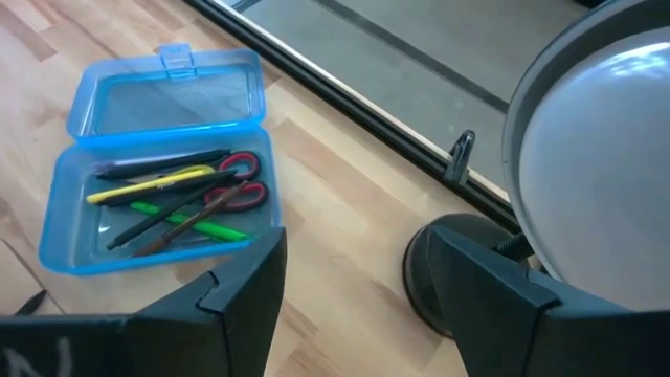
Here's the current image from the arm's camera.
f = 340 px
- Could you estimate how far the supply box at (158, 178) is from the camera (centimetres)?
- 37.5 centimetres
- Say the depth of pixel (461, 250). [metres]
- 0.086 metres
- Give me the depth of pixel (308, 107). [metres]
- 0.446 metres
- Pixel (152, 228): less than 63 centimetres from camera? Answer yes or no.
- yes
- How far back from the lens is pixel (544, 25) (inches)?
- 77.0 inches
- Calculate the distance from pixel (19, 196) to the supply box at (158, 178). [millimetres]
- 144 millimetres
